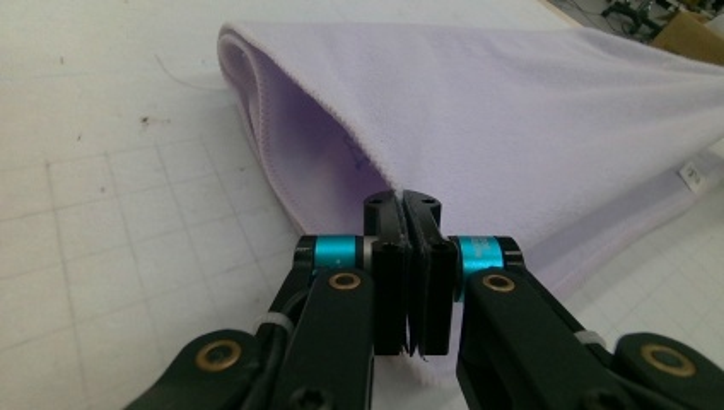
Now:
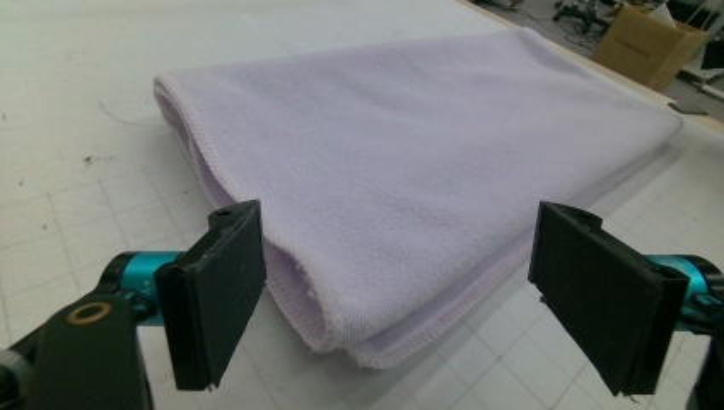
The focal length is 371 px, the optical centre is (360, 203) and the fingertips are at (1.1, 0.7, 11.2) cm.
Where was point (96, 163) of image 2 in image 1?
[153, 125]
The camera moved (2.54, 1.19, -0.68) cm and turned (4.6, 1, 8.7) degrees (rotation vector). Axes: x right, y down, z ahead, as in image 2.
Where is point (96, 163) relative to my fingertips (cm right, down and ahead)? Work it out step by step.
Same point in image 1: (153, 125)
Lens distortion: small
Corrected for the turn = (153, 125) rotated by (-4.6, -1, -8.7) degrees = (139, 187)
Parallax in x = 139 - 96 = 43 px
Pixels from centre = 139 - 360 = -221 px
Depth = (focal length * move right - pixels from centre * move ahead) / parallax = (371 * 2.54 - (-221) * (-0.68)) / 43 = (942.34 - 150.28) / 43 = 792.06 / 43 = 18.4 cm
Right of the camera ≈ -13.3 cm
Down from the camera ≈ -2.0 cm
From the fingertips = (right, down, depth) - fingertips = (-13.3, -2.0, 18.4) - (1.1, 0.7, 11.2) = (-14.4, -2.7, 7.2) cm
Between the fingers? no
